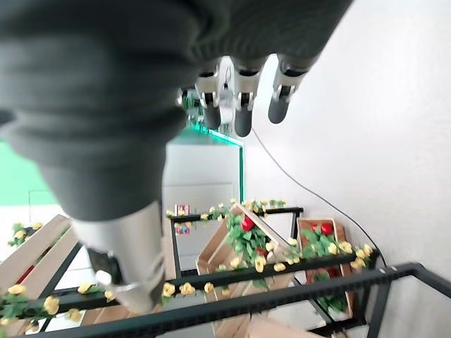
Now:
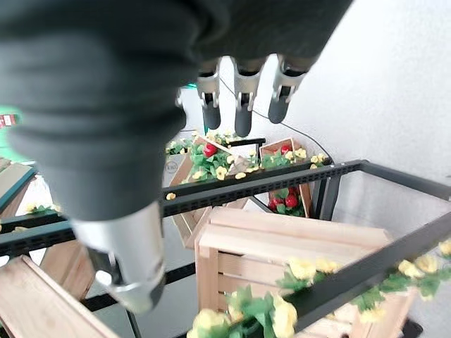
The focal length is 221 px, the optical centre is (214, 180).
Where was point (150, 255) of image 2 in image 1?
on the gripper
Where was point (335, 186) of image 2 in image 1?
[385, 291]
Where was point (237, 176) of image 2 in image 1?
[276, 267]
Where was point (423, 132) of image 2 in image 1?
out of view
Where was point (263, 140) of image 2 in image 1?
[301, 209]
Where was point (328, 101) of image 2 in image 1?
[377, 191]
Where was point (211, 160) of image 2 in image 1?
[249, 238]
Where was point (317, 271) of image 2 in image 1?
out of view
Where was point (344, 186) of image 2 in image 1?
[395, 287]
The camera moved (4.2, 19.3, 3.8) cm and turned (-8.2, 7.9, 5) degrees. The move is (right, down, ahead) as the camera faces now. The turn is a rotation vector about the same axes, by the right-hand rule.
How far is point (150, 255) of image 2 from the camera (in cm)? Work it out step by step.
In image 1: it moves with the camera, so can't triangulate
Depth by eye ≈ 7.8 cm
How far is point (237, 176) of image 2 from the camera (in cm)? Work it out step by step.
In image 1: (276, 267)
Lens distortion: small
Without the rotation = (276, 267) rotated by (8.2, -7.9, -5) degrees = (248, 226)
Parallax in y = 226 - 176 = 50 px
Pixels from centre = 226 - 180 = 46 px
Depth = (focal length · move down - pixels from centre · move ahead) / parallax = (221 · 19.3 - 46 · 3.8) / 50 = (4265.3 - 174.8) / 50 = 4090.5 / 50 = 81.8 cm
